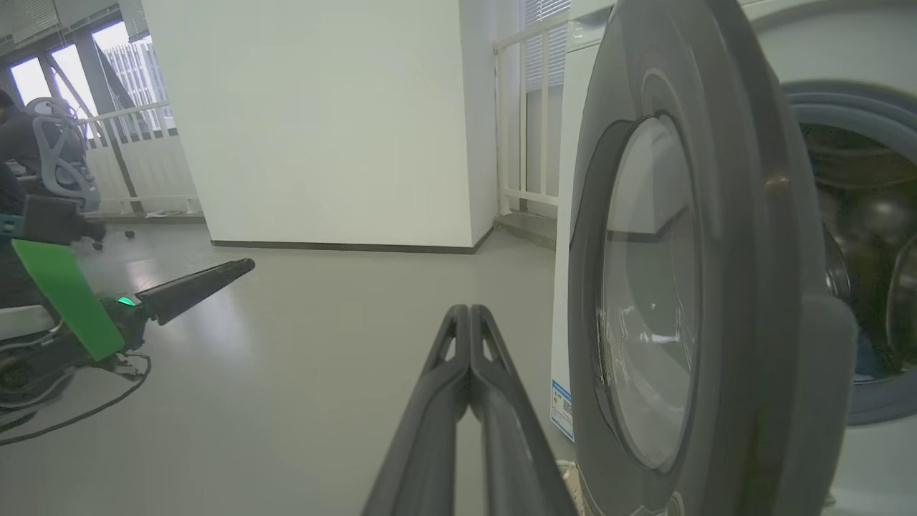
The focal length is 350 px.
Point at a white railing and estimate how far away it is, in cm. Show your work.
Location: (511, 45)
Edge pixels: (521, 199), (531, 25)
Apparent size = √((531 − 521)² + (199 − 25)²) = 174 px
Physical size ≈ 86.7 cm
Distance = focal length × physical size / apparent size = 350 × 86.7 / 174 = 174.4 cm
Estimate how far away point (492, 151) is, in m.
2.003
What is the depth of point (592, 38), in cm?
45.7
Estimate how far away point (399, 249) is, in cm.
197.6
